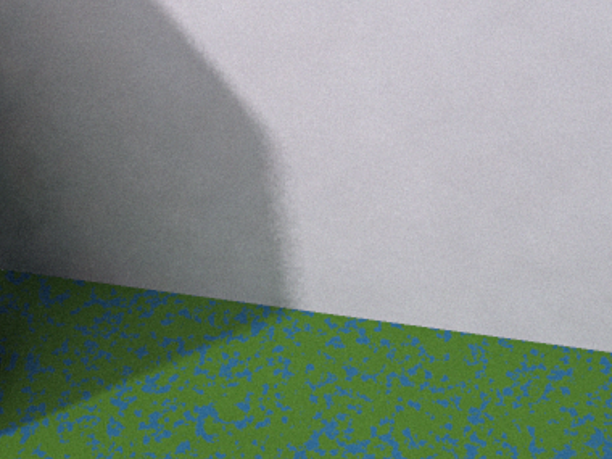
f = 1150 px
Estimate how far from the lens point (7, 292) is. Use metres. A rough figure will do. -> 0.51m
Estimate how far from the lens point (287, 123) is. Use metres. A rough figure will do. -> 0.40m
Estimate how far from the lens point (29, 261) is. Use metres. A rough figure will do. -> 0.51m
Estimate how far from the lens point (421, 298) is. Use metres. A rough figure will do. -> 0.47m
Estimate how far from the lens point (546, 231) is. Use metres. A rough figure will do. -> 0.42m
